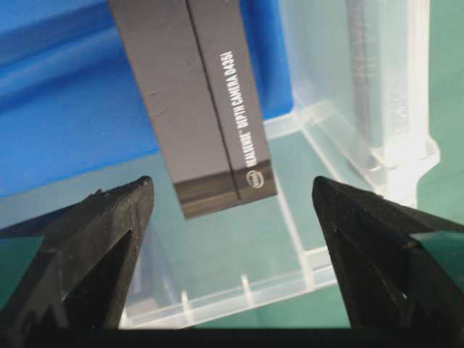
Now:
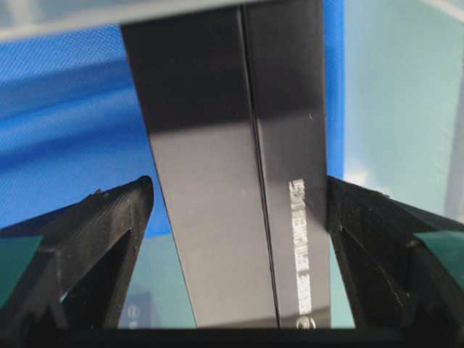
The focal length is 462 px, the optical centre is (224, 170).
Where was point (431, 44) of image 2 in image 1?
out of view
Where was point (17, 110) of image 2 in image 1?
[23, 54]
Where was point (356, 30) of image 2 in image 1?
out of view
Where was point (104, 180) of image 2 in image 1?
[99, 109]
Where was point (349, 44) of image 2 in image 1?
out of view
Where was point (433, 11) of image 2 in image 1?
out of view
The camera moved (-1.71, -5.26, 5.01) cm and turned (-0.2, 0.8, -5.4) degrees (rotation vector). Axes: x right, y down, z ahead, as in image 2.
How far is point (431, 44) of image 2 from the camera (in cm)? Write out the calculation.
Match in image 1: out of view, so can't triangulate
Estimated depth ≈ 21.9 cm
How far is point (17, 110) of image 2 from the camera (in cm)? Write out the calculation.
Match in image 1: (23, 54)
Lens distortion: small
With the camera's turn undone = (23, 54) rotated by (0.2, -0.8, 5.4) degrees = (27, 33)
Parallax in y = 33 - 110 = -77 px
Pixels from centre = 33 - 170 = -137 px
Depth = (focal length × move down - pixels from centre × move ahead) / parallax = (462 × (-5.26) - (-137) × 5.01) / (-77) = (-2430.12 - (-686.37)) / (-77) = -1743.75 / (-77) = 22.6 cm
